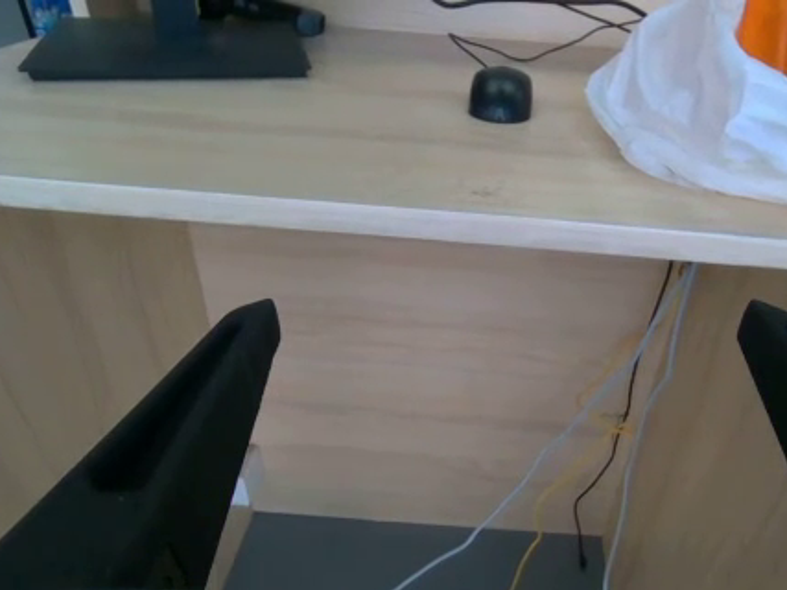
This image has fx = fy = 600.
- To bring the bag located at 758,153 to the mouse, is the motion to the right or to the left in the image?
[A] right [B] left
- [B]
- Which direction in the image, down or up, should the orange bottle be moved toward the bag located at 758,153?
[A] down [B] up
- [A]
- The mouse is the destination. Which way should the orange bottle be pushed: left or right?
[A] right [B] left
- [B]
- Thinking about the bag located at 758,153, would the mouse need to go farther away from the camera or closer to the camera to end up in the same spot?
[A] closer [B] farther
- [A]
